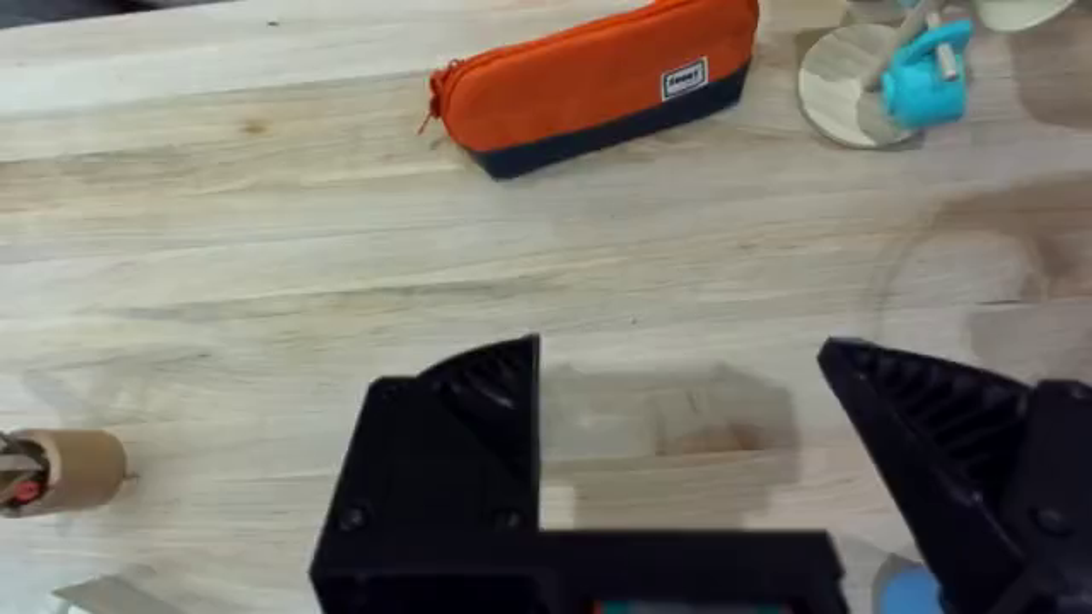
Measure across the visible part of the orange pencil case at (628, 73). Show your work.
Real size ≈ 22.9 cm
Edges: (448, 130), (752, 35)
Apparent size = sqrt((752 - 448)^2 + (130 - 35)^2) = 318 px
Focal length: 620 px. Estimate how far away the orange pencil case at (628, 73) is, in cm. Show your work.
Distance = focal length * real size / apparent size = 620 * 22.9 / 318 = 44.6 cm
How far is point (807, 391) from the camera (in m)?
0.435
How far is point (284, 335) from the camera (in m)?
0.487
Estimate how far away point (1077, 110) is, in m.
0.461
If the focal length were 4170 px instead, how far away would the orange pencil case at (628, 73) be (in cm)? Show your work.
Distance = focal length * real size / apparent size = 4170 * 22.9 / 318 = 300.3 cm
